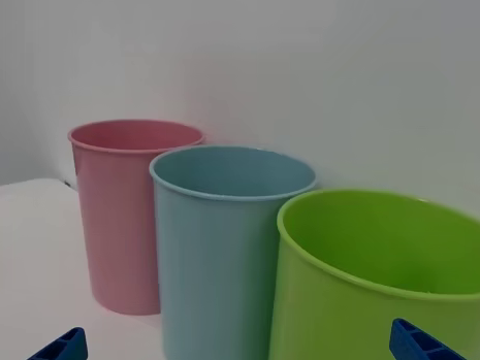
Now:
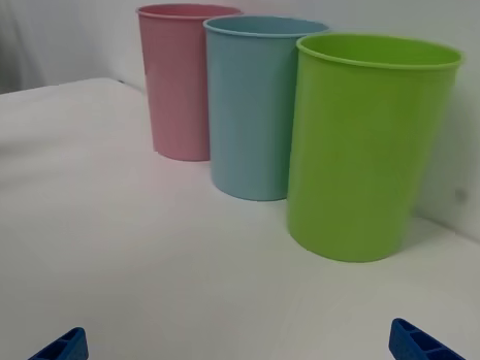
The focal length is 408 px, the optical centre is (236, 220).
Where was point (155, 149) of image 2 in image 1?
[93, 296]
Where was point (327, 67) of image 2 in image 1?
[331, 281]
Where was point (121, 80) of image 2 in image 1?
[67, 184]
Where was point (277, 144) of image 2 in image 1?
[249, 325]
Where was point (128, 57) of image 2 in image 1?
hidden
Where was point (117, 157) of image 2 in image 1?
[41, 308]
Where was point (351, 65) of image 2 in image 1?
[370, 288]
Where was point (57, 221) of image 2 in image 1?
out of view
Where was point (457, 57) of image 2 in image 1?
out of view
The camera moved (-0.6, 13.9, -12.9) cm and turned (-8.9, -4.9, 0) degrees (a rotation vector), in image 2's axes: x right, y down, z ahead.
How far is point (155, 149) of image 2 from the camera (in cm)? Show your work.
In image 1: (93, 296)
Lens distortion: small
Without the rotation = (93, 296) rotated by (8.9, 4.9, 0) degrees = (133, 231)
Parallax in y = 231 - 149 = 82 px
Pixels from centre = 231 - 220 = 11 px
Depth = (focal length * move down - pixels from centre * move ahead) / parallax = (408 * 13.9 - 11 * (-12.9)) / 82 = (5671.2 - (-141.9)) / 82 = 5813.1 / 82 = 70.9 cm
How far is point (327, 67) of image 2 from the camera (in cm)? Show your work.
In image 1: (331, 281)
Lens distortion: small
Without the rotation = (331, 281) rotated by (8.9, 4.9, 0) degrees = (367, 218)
Parallax in y = 218 - 67 = 151 px
Pixels from centre = 218 - 220 = -2 px
Depth = (focal length * move down - pixels from centre * move ahead) / parallax = (408 * 13.9 - (-2) * (-12.9)) / 151 = (5671.2 - 25.8) / 151 = 5645.4 / 151 = 37.4 cm
